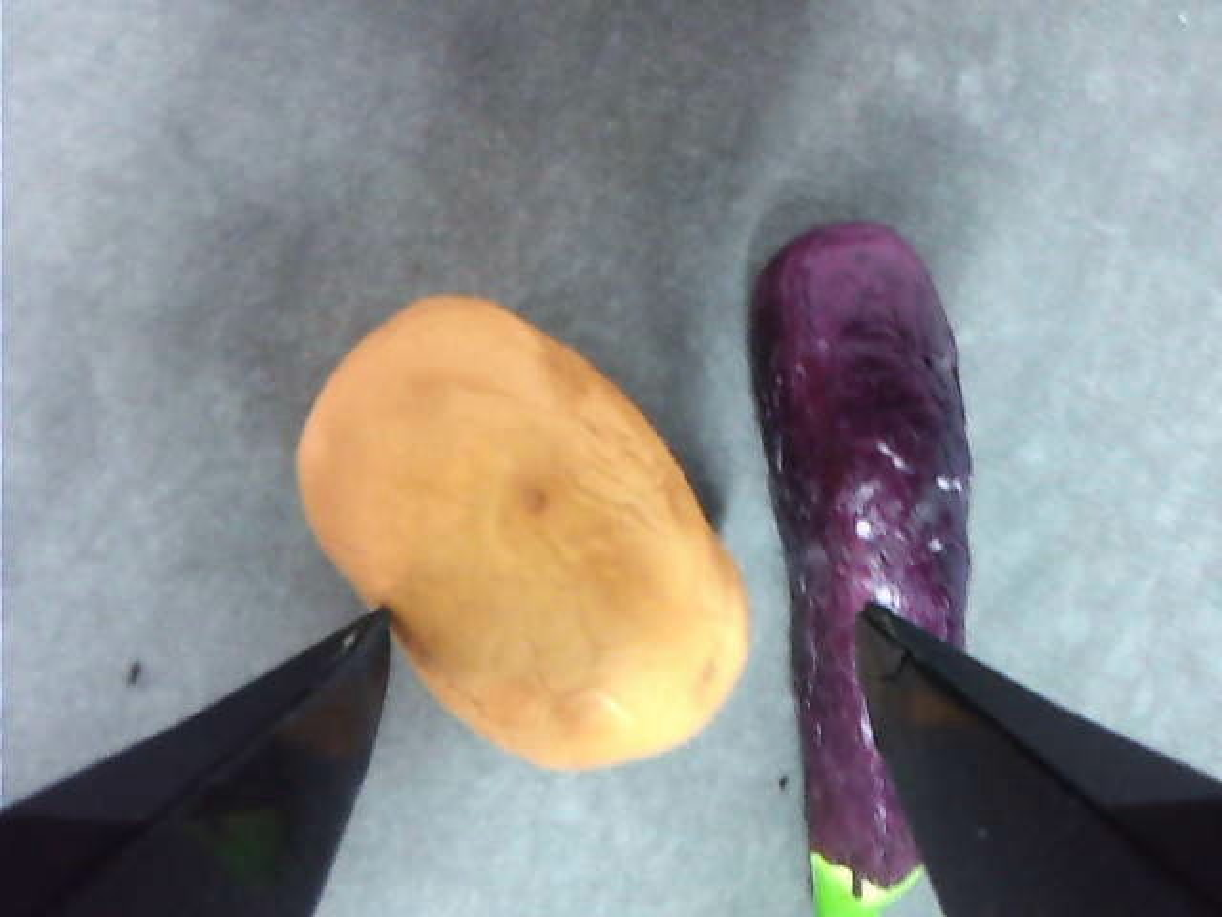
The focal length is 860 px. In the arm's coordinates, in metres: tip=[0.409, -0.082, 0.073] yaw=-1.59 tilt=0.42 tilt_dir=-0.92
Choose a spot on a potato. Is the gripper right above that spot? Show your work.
Potato: pixel (499, 501)
Where the gripper would land: (608, 621)
Error right in the picture ≈ -0.017 m
Error up in the picture ≈ 0.021 m
Picture right, in the arm's axes = (cos(yaw), sin(yaw)) = (cos(-1.59), sin(-1.59)) = (-0.019, -1.000)
Picture up, in the arm's axes = (-sin(yaw), cos(yaw)) = (1.000, -0.019)
Move = error right × picture right + error up × picture up = -0.017 × (-0.019, -1.000) + 0.021 × (1.000, -0.019) = (0.021, 0.017) m
Target = tip + move = (0.409, -0.082) + (0.021, 0.017) = (0.430, -0.065) m
Length of the move = √(0.021² + 0.017²) = 0.027 m
Lined up (within 0.02 m)? 0.027 ≥ 0.02, so no
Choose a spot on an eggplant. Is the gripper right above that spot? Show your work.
Eggplant: pixel (854, 371)
Where the gripper would land: (608, 621)
Error right in the picture ≈ 0.055 m
Error up in the picture ≈ 0.040 m
Picture right, in the arm's axes = (cos(yaw), sin(yaw)) = (cos(-1.59), sin(-1.59)) = (-0.019, -1.000)
Picture up, in the arm's axes = (-sin(yaw), cos(yaw)) = (1.000, -0.019)
Move = error right × picture right + error up × picture up = 0.055 × (-0.019, -1.000) + 0.040 × (1.000, -0.019) = (0.039, -0.056) m
Target = tip + move = (0.409, -0.082) + (0.039, -0.056) = (0.448, -0.138) m
Length of the move = √(0.039² + (-0.056)²) = 0.068 m
Lined up (within 0.02 m)? 0.068 ≥ 0.02, so no
